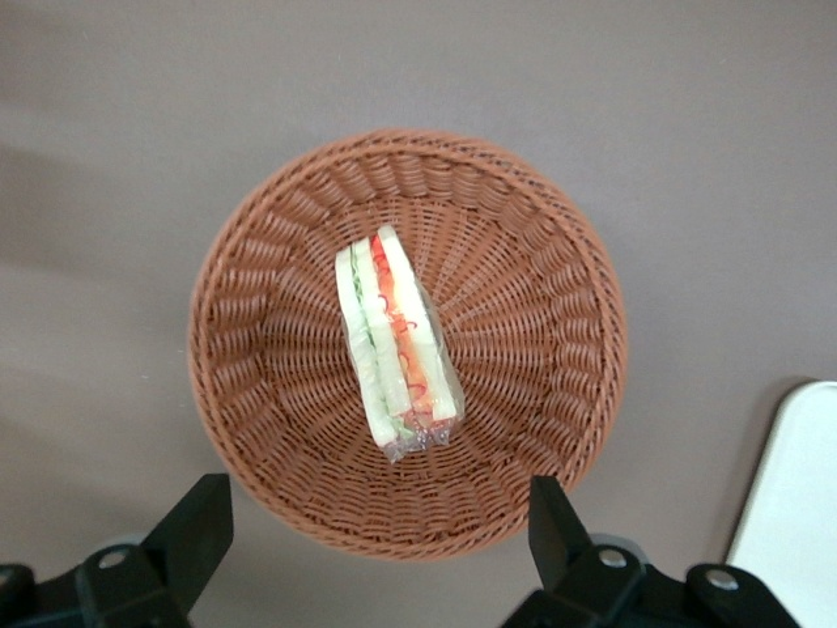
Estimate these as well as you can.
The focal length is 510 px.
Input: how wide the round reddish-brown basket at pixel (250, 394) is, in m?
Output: 0.290
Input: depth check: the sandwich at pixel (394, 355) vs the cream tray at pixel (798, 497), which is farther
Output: cream tray
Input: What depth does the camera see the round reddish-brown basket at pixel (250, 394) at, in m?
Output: 0.374
